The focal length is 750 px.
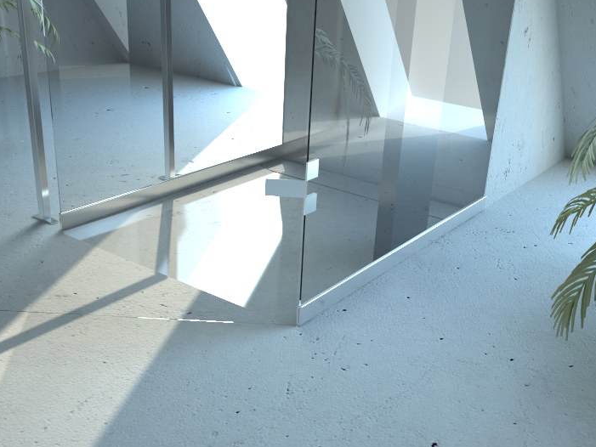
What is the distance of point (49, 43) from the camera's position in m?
1.79

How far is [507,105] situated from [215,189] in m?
1.46

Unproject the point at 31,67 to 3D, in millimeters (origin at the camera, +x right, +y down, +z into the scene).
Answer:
(-627, -365, 1816)

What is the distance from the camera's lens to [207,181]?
1909mm

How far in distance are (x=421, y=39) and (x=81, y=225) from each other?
1.09 m

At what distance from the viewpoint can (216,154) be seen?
1.88 metres

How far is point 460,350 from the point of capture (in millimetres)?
1971

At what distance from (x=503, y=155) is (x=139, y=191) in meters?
1.65

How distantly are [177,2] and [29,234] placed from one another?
716 millimetres

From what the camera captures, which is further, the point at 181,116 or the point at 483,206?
the point at 483,206

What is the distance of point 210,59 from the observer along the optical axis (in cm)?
180

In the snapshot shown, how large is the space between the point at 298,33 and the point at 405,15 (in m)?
0.45

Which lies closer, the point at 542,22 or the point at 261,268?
the point at 261,268

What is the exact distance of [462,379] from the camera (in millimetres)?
1843

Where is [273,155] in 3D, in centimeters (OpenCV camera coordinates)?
(-6, -17, 188)

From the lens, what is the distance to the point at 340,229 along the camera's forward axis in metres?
2.10

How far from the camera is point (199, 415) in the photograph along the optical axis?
1.66 metres

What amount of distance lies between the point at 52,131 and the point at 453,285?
125cm

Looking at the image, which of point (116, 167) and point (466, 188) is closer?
point (116, 167)

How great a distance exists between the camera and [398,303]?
2204mm

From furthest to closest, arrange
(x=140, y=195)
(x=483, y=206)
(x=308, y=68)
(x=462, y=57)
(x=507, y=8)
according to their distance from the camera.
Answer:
(x=483, y=206) → (x=507, y=8) → (x=462, y=57) → (x=140, y=195) → (x=308, y=68)

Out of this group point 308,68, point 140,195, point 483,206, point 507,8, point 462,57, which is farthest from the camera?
point 483,206

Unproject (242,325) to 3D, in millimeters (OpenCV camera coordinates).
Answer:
(-150, 277, 2048)
